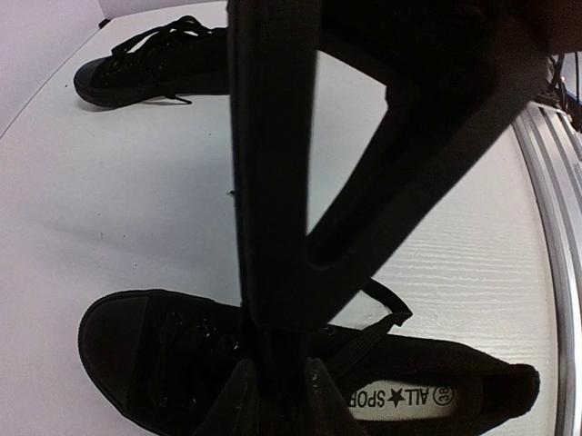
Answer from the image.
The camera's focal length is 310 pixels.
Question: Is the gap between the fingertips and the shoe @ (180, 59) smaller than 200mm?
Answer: No.

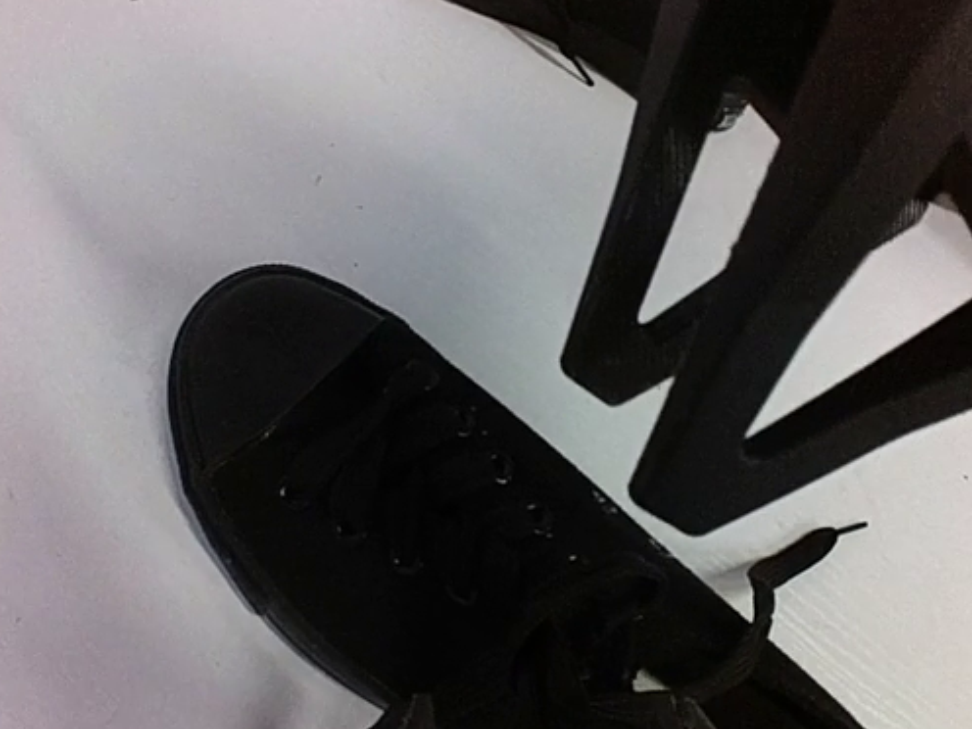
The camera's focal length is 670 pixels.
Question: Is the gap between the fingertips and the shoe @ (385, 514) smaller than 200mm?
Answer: Yes.

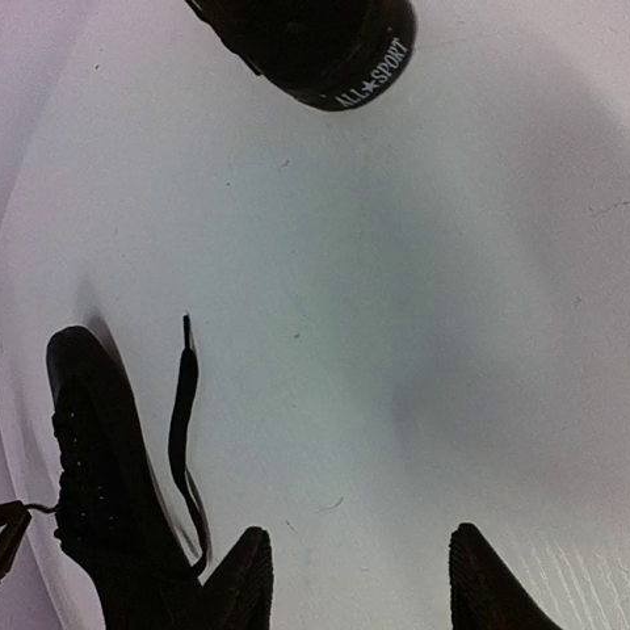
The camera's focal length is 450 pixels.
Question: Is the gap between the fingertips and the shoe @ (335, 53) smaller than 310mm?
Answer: Yes.

